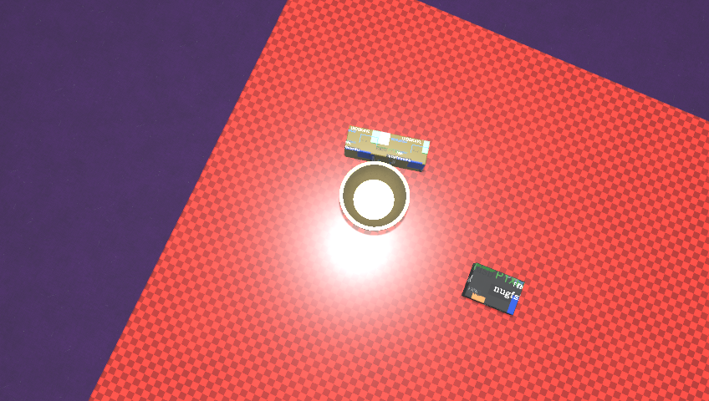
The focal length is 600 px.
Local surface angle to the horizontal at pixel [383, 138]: 0 degrees
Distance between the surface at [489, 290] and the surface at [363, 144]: 23.0 centimetres
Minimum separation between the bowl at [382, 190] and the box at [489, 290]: 10.4 centimetres
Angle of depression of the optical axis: 81 degrees
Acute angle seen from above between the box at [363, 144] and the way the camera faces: 79 degrees
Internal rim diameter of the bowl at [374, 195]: 7.6 centimetres
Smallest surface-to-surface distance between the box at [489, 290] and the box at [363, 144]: 13.0 centimetres
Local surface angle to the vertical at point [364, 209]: 90 degrees
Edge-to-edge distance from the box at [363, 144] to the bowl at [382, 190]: 0.5 centimetres
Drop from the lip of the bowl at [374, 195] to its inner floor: 3.0 centimetres
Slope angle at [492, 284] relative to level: 0 degrees
